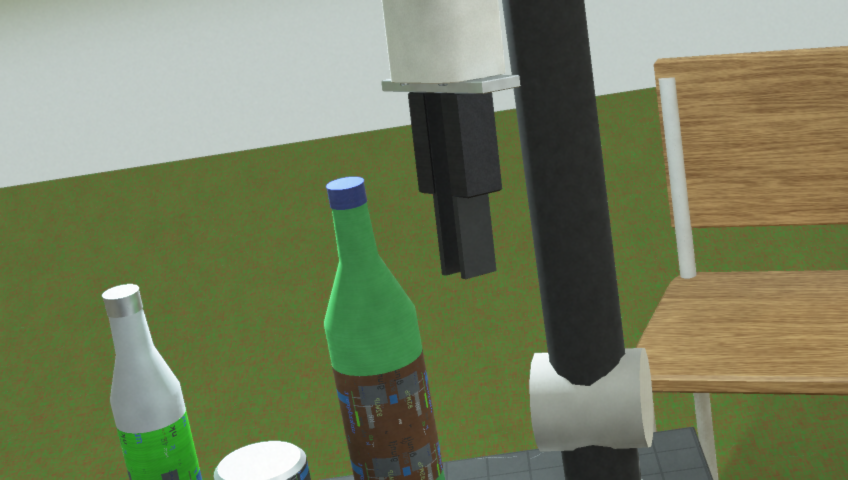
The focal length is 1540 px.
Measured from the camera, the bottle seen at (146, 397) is 1.28 m away.
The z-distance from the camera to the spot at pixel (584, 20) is 1.09 m.
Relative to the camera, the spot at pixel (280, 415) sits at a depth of 3.52 m.
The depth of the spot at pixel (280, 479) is 1.19 m.
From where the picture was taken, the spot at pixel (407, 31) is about 0.78 m away.
